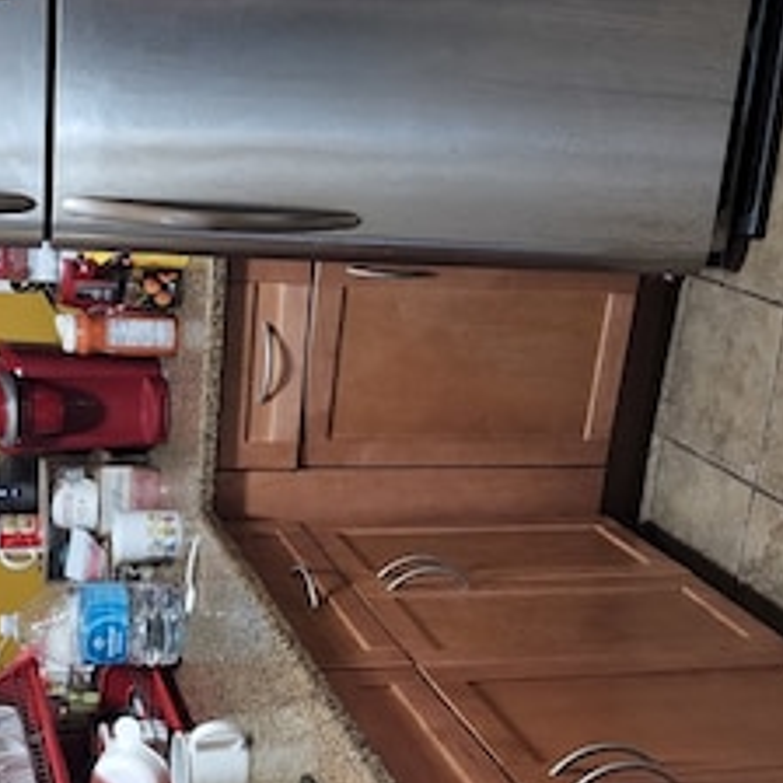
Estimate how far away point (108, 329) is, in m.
1.73
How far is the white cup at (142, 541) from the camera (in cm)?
172.4
